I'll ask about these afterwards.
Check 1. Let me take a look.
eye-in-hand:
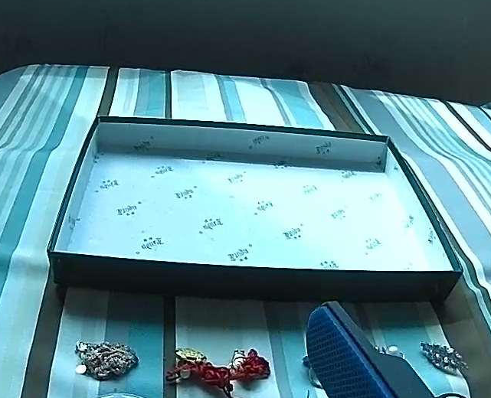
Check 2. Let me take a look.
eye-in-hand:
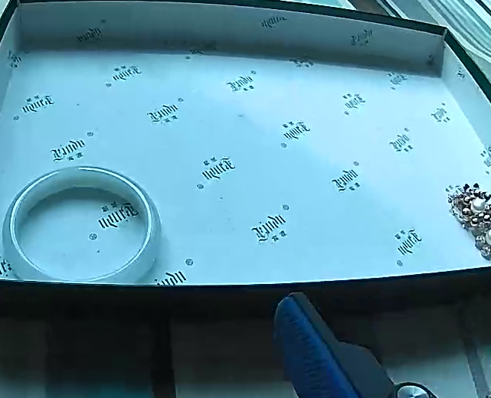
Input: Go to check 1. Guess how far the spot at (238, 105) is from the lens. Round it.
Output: approximately 24 inches
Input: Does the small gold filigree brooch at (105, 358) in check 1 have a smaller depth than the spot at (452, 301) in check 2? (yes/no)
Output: no
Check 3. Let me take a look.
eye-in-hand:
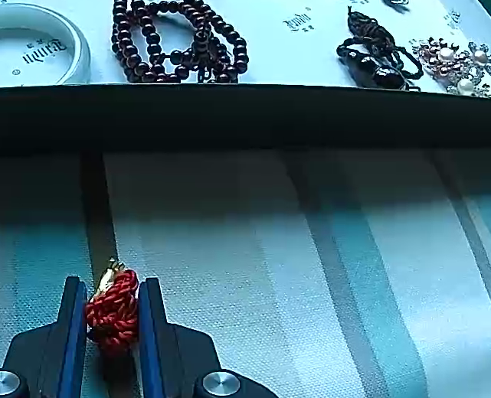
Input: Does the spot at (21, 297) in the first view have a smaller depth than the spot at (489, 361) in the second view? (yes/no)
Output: no
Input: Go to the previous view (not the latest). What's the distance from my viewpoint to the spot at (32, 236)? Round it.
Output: approximately 8 inches
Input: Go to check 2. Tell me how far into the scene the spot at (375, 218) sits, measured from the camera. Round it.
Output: approximately 10 inches
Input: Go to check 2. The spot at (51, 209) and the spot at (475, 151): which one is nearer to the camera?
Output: the spot at (51, 209)
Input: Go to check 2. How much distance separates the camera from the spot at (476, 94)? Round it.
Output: approximately 12 inches
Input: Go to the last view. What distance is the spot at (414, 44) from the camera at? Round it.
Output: approximately 10 inches
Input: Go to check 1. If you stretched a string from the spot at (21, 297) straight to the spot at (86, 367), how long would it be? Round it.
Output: approximately 3 inches
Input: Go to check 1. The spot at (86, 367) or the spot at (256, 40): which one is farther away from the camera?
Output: the spot at (256, 40)
